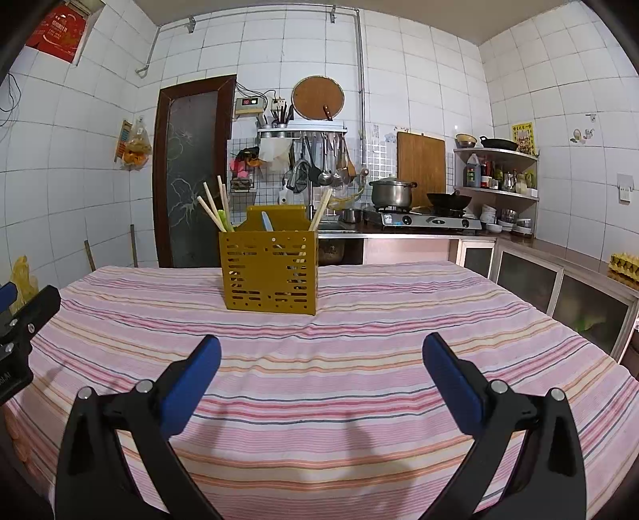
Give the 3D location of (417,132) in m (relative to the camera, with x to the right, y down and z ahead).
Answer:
(0.746, -0.999, 1.597)

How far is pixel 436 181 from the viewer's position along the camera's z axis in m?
1.683

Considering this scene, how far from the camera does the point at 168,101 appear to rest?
1321mm

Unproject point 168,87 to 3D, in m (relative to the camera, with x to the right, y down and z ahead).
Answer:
(-1.185, -1.371, 1.279)

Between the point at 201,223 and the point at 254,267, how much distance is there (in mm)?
1506

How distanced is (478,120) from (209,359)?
2504 millimetres

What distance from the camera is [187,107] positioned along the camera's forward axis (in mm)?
1373

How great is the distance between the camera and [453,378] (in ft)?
0.241

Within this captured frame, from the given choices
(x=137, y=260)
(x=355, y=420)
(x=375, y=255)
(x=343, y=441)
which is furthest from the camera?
(x=137, y=260)

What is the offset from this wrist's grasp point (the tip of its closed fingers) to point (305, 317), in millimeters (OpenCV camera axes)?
(-22, 43, 225)

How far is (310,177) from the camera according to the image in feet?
4.864

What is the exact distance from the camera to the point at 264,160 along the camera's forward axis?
1.394 metres

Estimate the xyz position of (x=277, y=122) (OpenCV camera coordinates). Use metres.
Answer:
(-0.284, -0.931, 1.432)

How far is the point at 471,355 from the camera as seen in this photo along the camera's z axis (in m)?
0.236

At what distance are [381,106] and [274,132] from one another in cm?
82.1

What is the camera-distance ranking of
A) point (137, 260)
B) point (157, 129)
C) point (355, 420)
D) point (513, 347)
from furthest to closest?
1. point (137, 260)
2. point (157, 129)
3. point (513, 347)
4. point (355, 420)

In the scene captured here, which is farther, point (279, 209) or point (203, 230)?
point (203, 230)

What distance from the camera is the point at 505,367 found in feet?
0.671

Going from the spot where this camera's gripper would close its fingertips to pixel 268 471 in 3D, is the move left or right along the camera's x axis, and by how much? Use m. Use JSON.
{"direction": "left", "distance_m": 0.037}

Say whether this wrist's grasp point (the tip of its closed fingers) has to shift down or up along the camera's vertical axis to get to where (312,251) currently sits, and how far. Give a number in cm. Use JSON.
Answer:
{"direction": "up", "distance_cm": 5.2}

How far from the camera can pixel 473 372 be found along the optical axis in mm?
69

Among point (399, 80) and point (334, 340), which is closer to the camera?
point (334, 340)

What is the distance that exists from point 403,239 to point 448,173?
3.195ft

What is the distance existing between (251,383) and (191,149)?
1792 millimetres

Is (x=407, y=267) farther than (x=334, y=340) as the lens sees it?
Yes

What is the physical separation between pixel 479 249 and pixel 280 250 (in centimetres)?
138.0

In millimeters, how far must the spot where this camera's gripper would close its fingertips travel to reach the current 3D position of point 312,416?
105
